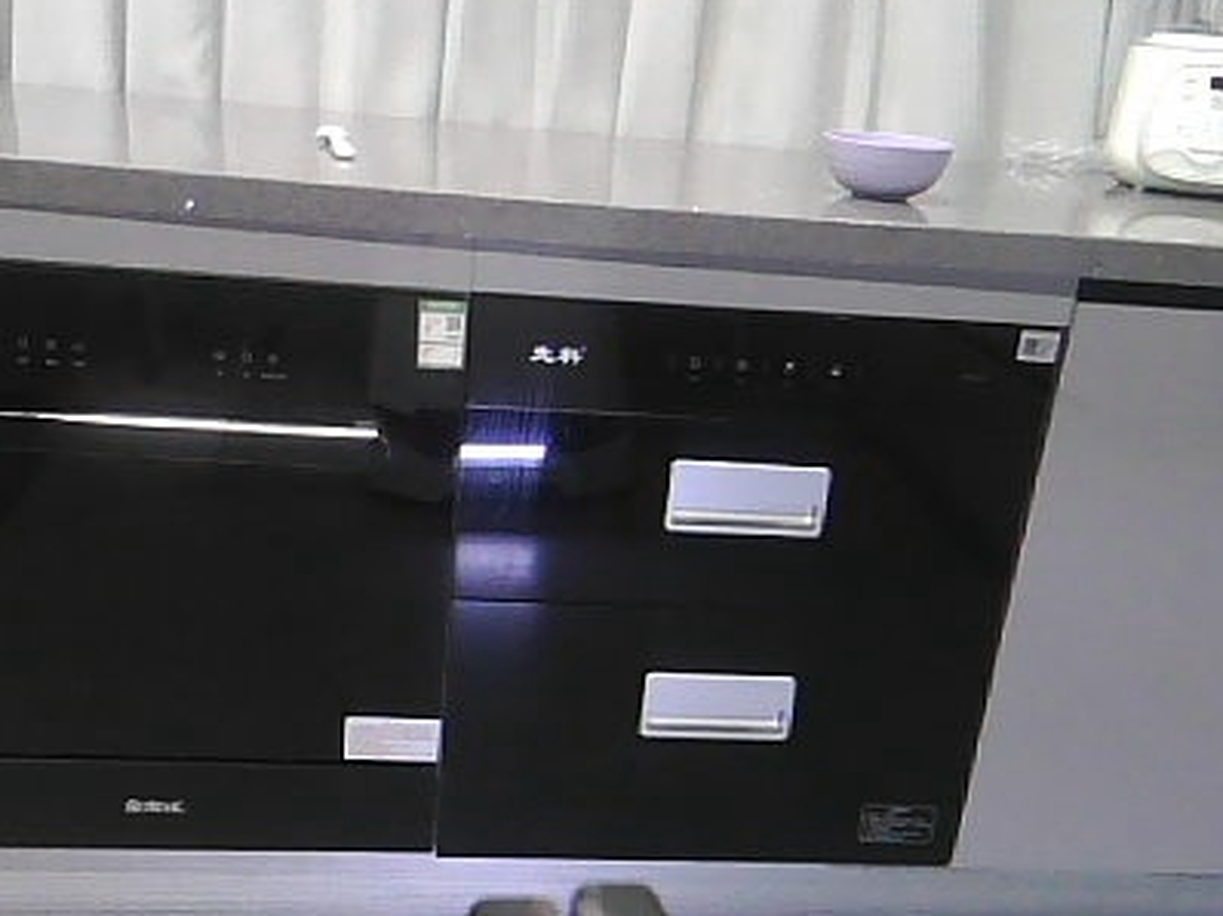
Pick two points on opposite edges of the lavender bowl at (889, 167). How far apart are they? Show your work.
Physical span ≈ 11.3 cm
Endpoints: (830, 163), (943, 171)
Apparent span = √((943 − 830)² + (171 − 163)²) = 113 px
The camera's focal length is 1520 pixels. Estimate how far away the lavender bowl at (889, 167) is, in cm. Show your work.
Depth = focal length × physical span / apparent span = 1520 × 11.3 / 113 = 152.0 cm
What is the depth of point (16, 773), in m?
1.569
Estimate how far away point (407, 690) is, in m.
1.583
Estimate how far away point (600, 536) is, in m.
1.536
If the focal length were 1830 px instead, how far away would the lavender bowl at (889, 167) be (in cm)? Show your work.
Depth = focal length × physical span / apparent span = 1830 × 11.3 / 113 = 183.0 cm
